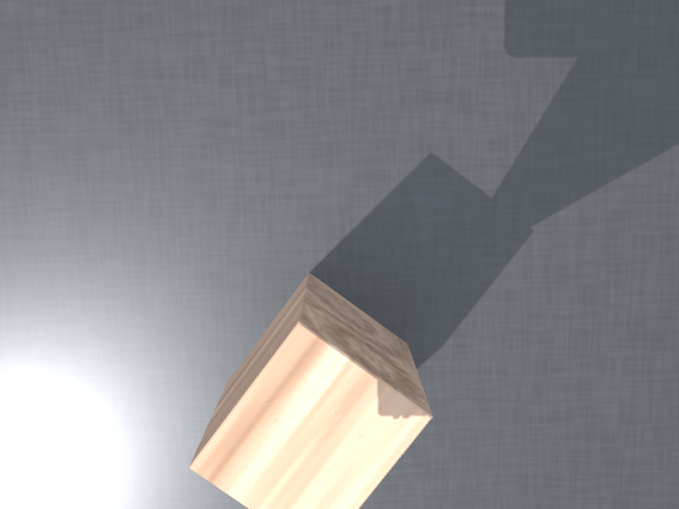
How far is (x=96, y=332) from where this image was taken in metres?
0.236

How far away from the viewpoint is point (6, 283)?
0.233 m

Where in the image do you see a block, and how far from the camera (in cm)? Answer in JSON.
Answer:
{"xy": [314, 417], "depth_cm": 17.4}

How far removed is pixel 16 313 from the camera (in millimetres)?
235

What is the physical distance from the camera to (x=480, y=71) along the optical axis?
22.3cm

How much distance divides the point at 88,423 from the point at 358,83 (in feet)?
0.480

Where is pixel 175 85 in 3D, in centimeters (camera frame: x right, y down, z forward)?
(-5.2, -5.4, 22.3)

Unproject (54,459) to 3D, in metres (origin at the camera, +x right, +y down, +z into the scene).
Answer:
(-0.099, 0.071, 0.244)

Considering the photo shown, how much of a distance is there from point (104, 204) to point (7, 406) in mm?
78

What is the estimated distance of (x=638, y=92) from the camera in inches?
8.84

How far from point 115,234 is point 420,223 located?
0.100 m

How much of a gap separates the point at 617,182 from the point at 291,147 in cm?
10.6

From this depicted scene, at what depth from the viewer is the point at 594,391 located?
0.789 feet

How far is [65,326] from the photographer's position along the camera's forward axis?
0.774 feet

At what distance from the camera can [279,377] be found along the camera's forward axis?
173 millimetres
